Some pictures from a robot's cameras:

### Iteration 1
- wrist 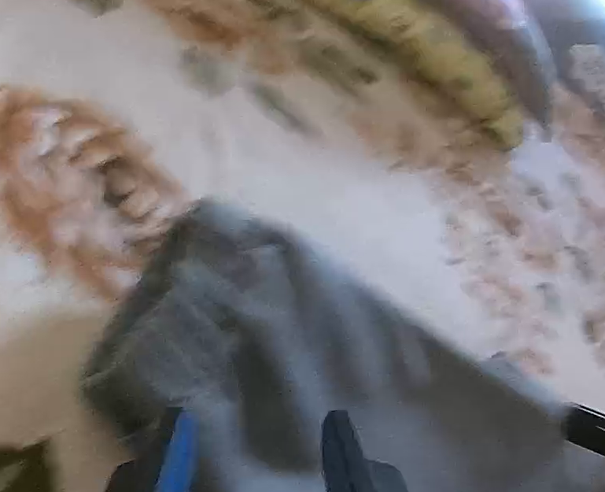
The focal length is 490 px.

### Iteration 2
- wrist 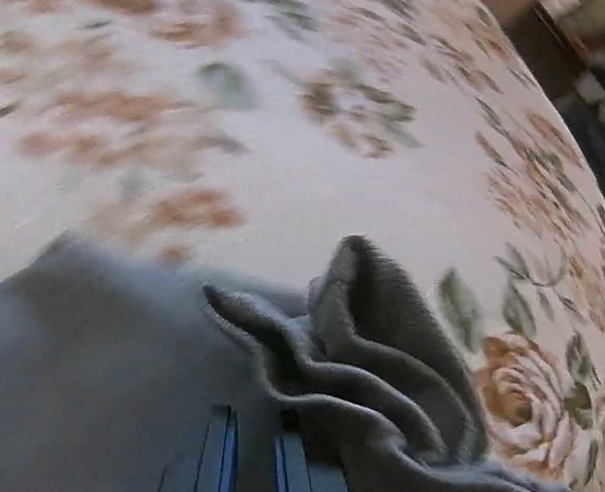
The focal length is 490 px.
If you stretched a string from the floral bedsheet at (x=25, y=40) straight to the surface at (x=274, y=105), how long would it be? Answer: about 16.8 cm
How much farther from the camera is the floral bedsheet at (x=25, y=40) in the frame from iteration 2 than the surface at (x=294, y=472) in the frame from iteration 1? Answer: 5.1 cm
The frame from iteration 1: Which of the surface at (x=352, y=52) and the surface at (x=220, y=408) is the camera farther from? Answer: the surface at (x=352, y=52)
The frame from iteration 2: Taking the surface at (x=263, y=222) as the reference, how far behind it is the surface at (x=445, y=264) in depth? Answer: about 9.8 cm
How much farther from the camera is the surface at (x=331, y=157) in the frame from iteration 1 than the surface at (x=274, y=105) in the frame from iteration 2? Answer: 6.3 cm
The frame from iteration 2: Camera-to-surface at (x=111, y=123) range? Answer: about 23.0 cm
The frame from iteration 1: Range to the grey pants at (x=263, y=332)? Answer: about 17.5 cm
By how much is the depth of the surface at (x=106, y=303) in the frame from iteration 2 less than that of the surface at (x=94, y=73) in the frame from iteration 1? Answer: 14.1 cm
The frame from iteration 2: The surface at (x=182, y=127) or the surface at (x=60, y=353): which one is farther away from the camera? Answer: the surface at (x=182, y=127)
